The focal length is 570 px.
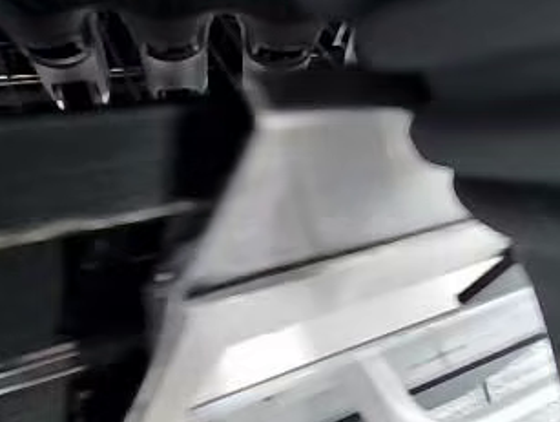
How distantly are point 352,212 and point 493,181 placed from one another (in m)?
0.054

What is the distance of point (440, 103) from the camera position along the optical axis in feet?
0.237

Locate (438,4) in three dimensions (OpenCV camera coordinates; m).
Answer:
(0.017, -0.021, 0.063)

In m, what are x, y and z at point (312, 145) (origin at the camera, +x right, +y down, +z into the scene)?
(0.006, -0.012, 0.106)

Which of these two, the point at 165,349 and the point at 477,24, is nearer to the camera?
the point at 477,24

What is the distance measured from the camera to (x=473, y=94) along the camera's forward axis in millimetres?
68

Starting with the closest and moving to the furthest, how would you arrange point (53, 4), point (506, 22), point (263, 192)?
point (506, 22) < point (53, 4) < point (263, 192)

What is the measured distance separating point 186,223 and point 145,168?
1.6 centimetres

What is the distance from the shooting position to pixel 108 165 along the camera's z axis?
0.313 feet

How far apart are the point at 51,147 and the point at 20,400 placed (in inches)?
2.94

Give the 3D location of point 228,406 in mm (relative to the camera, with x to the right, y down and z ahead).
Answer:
(-16, 63, 175)

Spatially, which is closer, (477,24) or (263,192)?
(477,24)

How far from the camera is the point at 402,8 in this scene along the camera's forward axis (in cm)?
6.6

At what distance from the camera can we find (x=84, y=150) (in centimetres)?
9.2

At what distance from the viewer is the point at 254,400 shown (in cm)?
18.1

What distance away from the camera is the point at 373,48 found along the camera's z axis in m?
0.071

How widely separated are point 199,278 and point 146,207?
0.077 feet

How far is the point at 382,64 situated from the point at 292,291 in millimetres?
76

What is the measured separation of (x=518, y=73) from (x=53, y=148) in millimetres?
64

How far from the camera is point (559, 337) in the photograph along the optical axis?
8.9 centimetres

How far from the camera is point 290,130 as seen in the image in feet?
0.329

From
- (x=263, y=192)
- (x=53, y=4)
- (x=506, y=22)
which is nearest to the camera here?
(x=506, y=22)

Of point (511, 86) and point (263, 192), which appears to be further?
point (263, 192)
